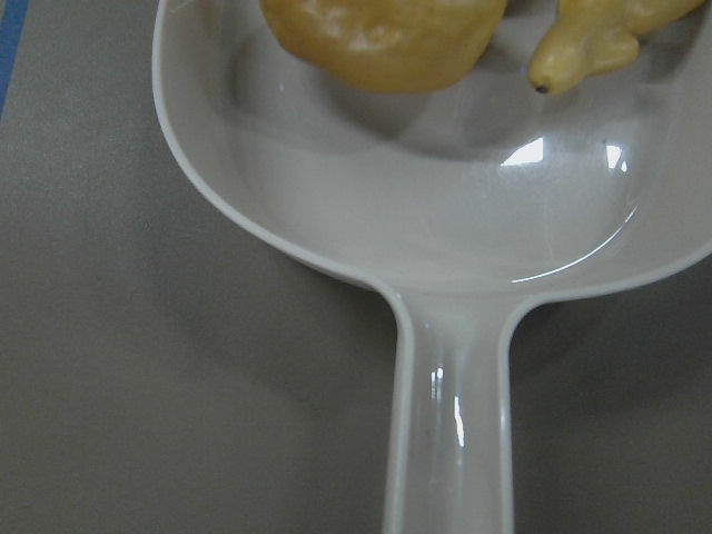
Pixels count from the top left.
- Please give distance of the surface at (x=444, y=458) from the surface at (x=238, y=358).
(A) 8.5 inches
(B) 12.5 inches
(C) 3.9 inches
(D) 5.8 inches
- C
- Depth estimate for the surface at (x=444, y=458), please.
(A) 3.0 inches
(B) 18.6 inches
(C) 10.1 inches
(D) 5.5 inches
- D
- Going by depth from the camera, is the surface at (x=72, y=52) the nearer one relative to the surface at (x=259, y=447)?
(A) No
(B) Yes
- A
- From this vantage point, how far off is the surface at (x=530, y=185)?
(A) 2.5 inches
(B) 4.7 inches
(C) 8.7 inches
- C
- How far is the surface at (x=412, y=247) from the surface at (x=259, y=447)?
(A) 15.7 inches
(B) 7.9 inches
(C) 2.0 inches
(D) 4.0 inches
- D
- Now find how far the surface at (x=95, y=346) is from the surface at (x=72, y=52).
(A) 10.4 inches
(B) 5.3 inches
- B
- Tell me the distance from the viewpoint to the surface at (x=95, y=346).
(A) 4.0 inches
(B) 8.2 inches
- B
